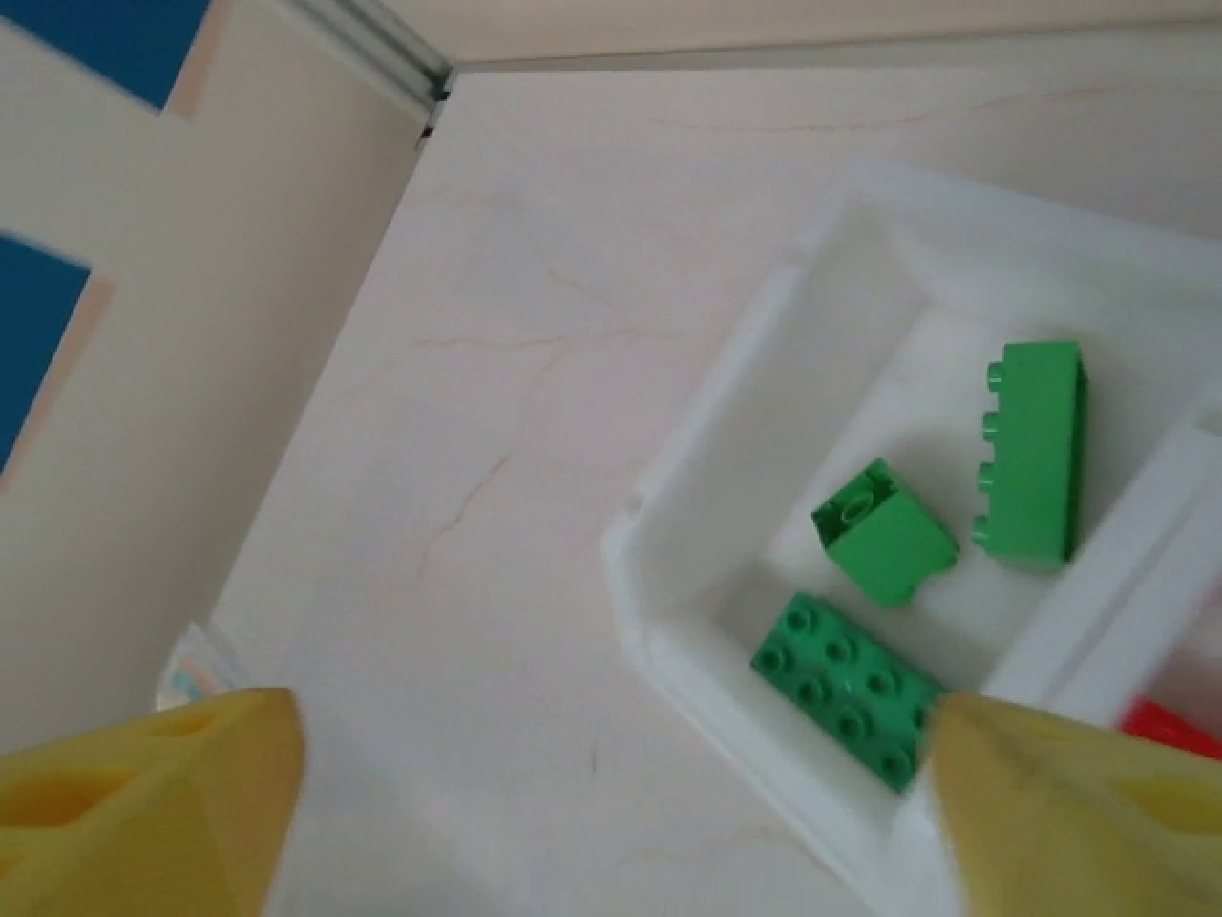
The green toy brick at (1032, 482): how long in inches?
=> 2.5
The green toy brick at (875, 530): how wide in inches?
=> 1.6
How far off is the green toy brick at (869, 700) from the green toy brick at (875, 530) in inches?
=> 2.0
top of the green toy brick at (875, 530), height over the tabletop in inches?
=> 1.2
